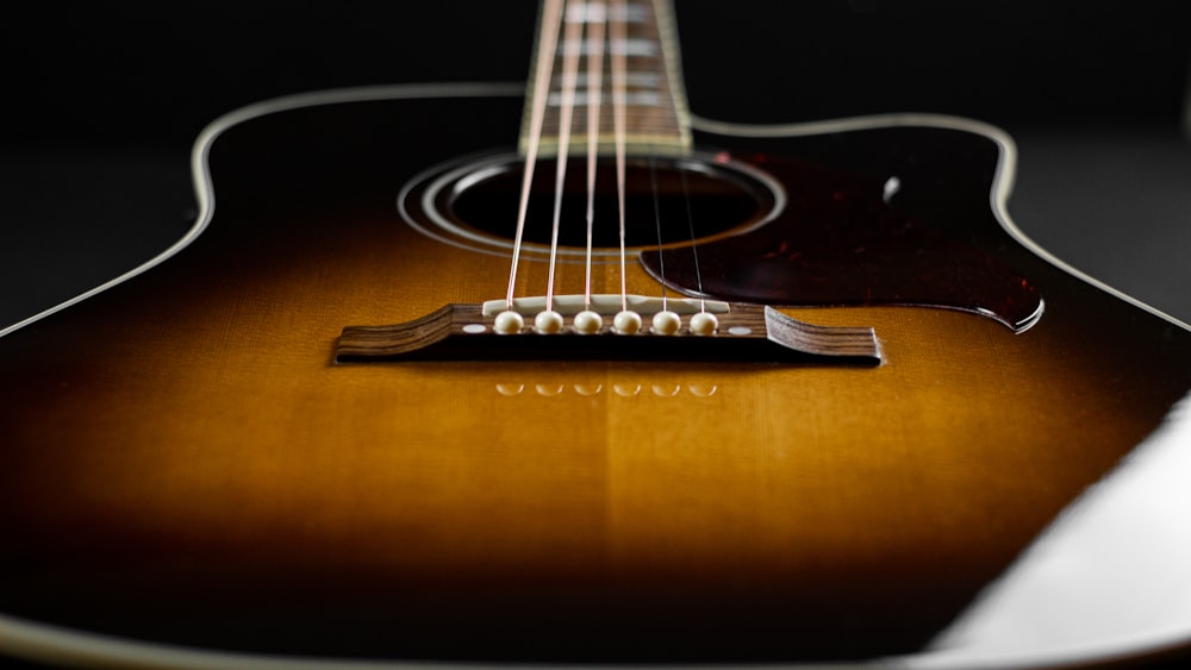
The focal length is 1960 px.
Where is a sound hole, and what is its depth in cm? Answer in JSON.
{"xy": [647, 202], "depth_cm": 71.1}
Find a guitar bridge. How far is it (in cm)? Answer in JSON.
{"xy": [611, 342], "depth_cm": 55.7}
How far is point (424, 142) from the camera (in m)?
0.748
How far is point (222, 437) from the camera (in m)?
0.519
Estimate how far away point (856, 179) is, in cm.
71.2
